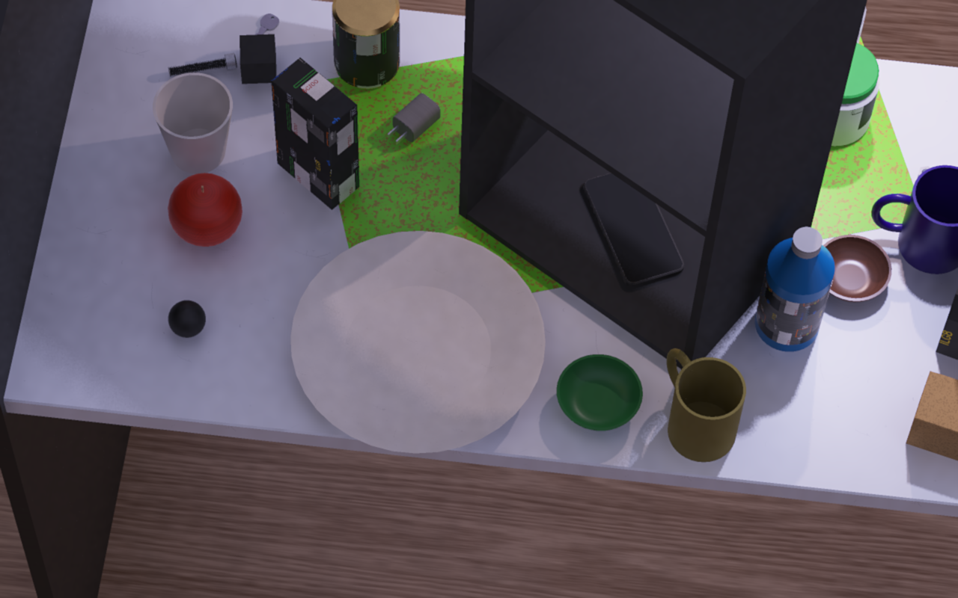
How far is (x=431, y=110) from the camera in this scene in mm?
3018

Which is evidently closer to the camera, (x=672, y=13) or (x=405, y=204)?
(x=672, y=13)

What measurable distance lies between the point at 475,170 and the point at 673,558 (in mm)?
916

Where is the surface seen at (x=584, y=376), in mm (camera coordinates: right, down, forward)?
(110, 81, 2880)

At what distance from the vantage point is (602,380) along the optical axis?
9.451ft

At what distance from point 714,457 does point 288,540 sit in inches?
37.96

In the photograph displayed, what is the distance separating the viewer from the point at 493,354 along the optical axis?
9.488ft

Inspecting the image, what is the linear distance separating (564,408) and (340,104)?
39.4 cm

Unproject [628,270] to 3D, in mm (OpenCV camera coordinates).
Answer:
(160, -31, 2931)

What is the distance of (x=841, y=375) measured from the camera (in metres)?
2.90

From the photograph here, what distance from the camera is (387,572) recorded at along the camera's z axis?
3625 mm

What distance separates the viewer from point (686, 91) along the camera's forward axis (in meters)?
2.73

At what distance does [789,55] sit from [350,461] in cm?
137.3

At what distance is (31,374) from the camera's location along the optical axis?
287.3 cm

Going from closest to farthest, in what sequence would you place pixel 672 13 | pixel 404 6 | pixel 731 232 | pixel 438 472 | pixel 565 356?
pixel 672 13, pixel 731 232, pixel 565 356, pixel 438 472, pixel 404 6

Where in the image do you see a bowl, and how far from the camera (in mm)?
(858,267), 2957 mm

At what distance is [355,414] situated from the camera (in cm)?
284.3

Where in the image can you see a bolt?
(206, 65)

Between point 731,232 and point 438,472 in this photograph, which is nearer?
point 731,232
